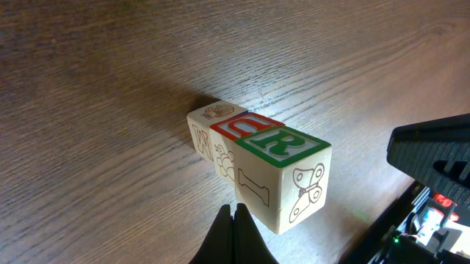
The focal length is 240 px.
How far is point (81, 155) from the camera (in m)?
0.126
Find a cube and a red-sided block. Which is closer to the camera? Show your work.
Cube: pixel (283, 157), depth ≈ 9.1 cm
Red-sided block: pixel (247, 123), depth ≈ 12.4 cm
Depths: 9.1 < 12.4
Closer: cube
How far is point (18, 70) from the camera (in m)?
0.102
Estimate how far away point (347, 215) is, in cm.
35.6
